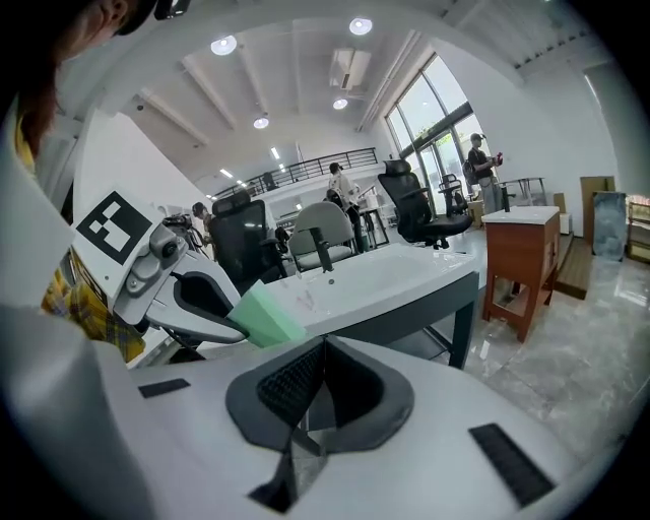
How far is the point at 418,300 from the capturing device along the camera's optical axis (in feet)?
0.908

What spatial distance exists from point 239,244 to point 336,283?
37.82 inches

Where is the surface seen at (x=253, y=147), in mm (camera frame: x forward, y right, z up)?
(4753, -2768, 4312)

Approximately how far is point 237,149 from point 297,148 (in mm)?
2335

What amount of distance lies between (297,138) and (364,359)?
22.955ft

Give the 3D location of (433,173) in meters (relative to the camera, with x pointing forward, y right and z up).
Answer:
(3.874, 3.382, 2.766)

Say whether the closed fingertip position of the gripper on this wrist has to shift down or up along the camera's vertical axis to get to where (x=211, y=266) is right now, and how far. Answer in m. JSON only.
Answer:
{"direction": "up", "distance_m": 0.046}

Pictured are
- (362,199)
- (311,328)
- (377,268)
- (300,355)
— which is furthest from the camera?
(362,199)

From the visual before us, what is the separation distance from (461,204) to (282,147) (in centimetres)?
618.3

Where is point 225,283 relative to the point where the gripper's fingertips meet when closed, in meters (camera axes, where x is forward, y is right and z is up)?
(0.051, -0.108, 0.026)

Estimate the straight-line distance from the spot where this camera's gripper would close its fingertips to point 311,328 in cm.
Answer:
17.5

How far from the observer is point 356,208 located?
2389mm

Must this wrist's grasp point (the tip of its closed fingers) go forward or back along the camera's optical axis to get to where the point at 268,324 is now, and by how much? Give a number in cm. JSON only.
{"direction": "forward", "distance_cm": 4.9}

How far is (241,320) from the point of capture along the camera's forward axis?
0.143m

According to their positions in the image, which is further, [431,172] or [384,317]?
[431,172]

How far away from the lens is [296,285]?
55.0 cm

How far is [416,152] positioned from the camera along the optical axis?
4041mm

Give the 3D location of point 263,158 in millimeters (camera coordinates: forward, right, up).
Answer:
(5206, -2484, 4055)

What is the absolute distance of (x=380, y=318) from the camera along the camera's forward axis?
27.5 centimetres

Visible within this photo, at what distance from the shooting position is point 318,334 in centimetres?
26.7

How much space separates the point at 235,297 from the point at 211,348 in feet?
0.709

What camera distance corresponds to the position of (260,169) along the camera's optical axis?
5.457 metres

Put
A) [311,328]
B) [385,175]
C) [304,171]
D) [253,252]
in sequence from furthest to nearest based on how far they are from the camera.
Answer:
1. [304,171]
2. [385,175]
3. [253,252]
4. [311,328]

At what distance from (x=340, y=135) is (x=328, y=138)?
0.550 meters

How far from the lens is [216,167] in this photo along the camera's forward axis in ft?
15.275

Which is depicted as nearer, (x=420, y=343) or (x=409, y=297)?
(x=409, y=297)

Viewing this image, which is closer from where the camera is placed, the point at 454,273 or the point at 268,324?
the point at 268,324
